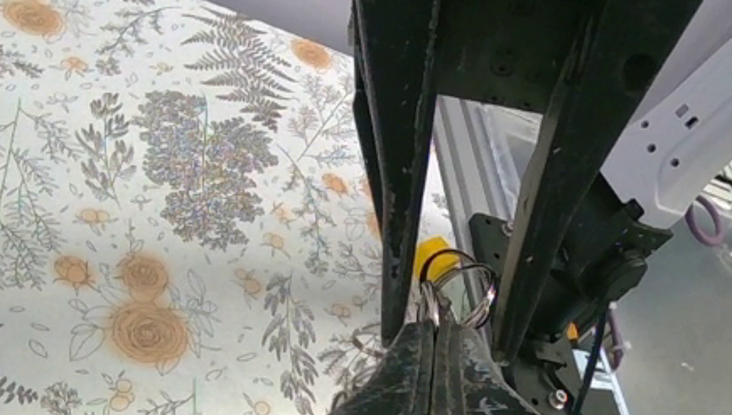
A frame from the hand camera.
Compute the norm of the vector from the point at [78, 407] to the point at [339, 299]. Give it in mm. Return JSON. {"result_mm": 185}
Along the viewing direction, how far away is the point at [336, 338], in mm? Return JSON. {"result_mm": 482}
Depth reading at the point at [78, 407], in mm? Return JSON. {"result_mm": 379}
